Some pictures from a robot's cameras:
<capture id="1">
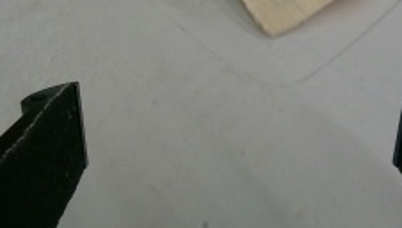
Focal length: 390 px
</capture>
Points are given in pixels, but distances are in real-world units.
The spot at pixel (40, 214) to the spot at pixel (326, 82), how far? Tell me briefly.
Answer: Straight line: 152 millimetres.
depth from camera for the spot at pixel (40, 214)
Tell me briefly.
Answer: Looks like 79 millimetres.
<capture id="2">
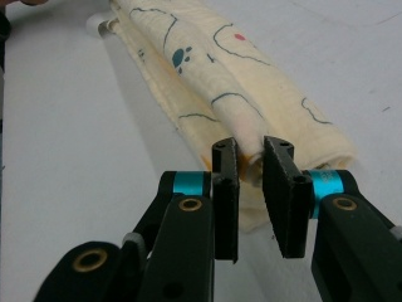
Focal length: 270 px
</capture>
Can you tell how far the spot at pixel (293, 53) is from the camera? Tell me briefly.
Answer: 187 millimetres from the camera.
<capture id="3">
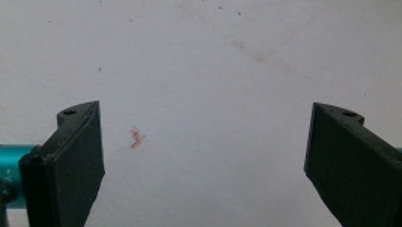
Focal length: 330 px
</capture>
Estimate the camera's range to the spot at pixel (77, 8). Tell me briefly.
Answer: That's 223 millimetres.
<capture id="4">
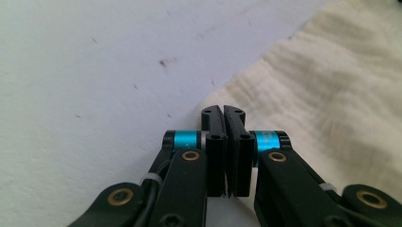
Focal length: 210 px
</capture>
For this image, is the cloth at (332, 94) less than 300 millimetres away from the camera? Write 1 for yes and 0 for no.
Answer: 1
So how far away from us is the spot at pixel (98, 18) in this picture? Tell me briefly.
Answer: Somewhere near 170 millimetres.
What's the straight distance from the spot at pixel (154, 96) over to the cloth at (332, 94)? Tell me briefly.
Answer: approx 125 millimetres
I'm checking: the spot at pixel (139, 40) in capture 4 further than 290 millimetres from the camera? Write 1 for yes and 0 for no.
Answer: 0
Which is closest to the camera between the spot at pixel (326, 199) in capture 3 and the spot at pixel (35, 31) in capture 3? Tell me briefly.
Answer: The spot at pixel (326, 199) in capture 3 sits closer.
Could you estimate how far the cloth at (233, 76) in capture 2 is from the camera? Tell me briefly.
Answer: Maybe 155 millimetres.
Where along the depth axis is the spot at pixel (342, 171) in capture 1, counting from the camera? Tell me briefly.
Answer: That's 167 millimetres.
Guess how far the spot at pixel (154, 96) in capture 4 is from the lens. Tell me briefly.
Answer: Around 135 millimetres.
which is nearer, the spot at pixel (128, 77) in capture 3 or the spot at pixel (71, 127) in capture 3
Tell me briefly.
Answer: That would be the spot at pixel (71, 127) in capture 3.
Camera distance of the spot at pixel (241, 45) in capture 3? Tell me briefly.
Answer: Approximately 212 millimetres.
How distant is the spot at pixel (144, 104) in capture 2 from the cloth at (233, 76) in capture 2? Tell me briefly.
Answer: They're about 76 millimetres apart.
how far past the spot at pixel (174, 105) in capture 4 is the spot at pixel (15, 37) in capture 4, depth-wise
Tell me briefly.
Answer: I'd say 20 millimetres.
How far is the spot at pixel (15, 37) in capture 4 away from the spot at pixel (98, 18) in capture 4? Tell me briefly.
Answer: 60 millimetres
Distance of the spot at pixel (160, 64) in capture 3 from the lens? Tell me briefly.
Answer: 197 millimetres.
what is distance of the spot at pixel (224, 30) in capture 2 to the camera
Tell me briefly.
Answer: 184 millimetres from the camera.
